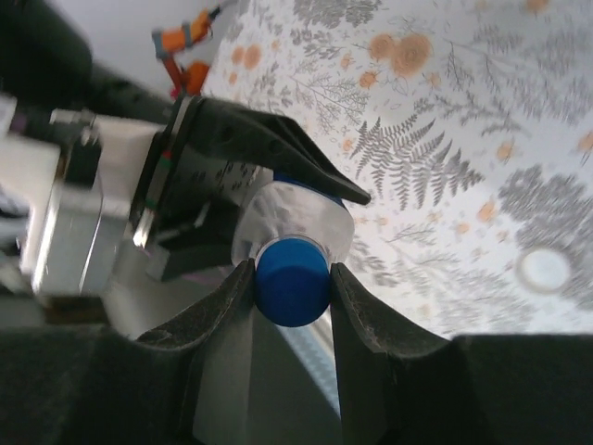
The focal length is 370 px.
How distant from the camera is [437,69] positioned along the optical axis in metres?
0.38

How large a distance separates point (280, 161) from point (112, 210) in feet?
0.30

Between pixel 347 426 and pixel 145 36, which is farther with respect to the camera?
pixel 145 36

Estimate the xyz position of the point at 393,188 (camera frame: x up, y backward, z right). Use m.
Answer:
(0.037, -0.414, 0.108)

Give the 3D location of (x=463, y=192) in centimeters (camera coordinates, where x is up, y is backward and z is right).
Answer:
(2.9, -36.1, 16.5)

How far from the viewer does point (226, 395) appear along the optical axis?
82 mm

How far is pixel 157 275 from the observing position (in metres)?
0.18

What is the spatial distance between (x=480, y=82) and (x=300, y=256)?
31.9cm

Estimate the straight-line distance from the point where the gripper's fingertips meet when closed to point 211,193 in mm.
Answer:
88

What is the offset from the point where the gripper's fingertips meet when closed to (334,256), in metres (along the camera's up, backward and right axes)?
(0.003, -0.021, 0.018)

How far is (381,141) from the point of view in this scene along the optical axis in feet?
1.40

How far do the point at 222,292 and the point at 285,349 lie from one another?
1.467 feet

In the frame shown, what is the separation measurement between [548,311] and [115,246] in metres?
0.34

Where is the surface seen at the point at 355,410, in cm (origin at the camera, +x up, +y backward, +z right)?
(-4.3, -8.3, 1.3)

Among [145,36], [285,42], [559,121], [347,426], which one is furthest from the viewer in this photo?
[145,36]

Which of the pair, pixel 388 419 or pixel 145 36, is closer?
pixel 388 419

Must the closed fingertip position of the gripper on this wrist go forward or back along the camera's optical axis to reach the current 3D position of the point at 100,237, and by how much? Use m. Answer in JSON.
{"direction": "back", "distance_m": 0.023}

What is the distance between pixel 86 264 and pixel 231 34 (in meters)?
0.61

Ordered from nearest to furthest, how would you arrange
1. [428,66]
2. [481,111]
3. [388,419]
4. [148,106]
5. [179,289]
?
1. [388,419]
2. [148,106]
3. [481,111]
4. [428,66]
5. [179,289]

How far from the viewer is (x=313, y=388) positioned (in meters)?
0.48

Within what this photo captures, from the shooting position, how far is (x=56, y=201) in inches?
4.50

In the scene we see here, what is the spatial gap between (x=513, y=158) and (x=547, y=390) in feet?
1.17

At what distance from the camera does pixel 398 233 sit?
0.41 m

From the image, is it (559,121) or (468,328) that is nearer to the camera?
(559,121)

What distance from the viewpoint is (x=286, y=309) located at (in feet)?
0.44

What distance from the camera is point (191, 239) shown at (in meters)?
0.19

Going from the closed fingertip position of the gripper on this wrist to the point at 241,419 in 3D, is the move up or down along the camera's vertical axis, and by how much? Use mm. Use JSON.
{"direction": "down", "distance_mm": 38}
